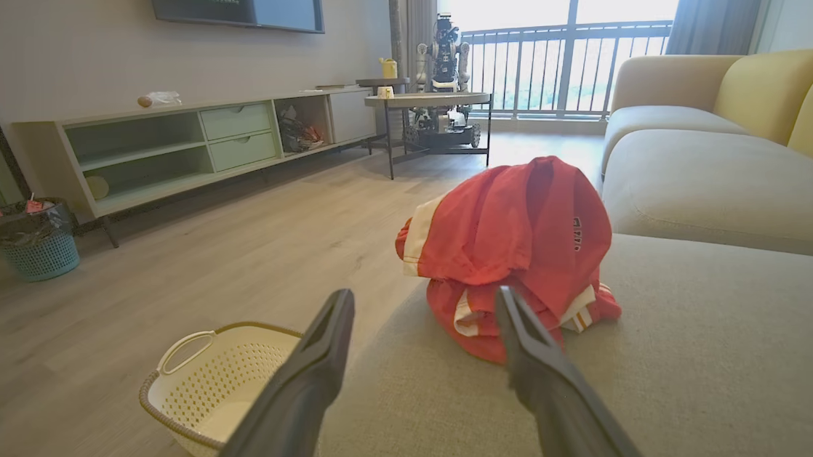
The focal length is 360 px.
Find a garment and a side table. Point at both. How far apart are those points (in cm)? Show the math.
Garment: at (515, 246), depth ~ 27.0 cm
Side table: at (429, 100), depth ~ 201.3 cm
Gap in the image plane ~ 79.4 cm
Depth gap = 201.3 - 27.0 = 174.3 cm
Total distance = sqrt(gap in the image plane**2 + depth gap**2) = sqrt(79.4**2 + 174.3**2) = 191.5 cm
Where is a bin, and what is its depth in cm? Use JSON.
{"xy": [30, 239], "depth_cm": 116.4}
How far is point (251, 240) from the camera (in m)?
1.53
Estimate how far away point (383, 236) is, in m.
1.50
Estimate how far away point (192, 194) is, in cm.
214.4
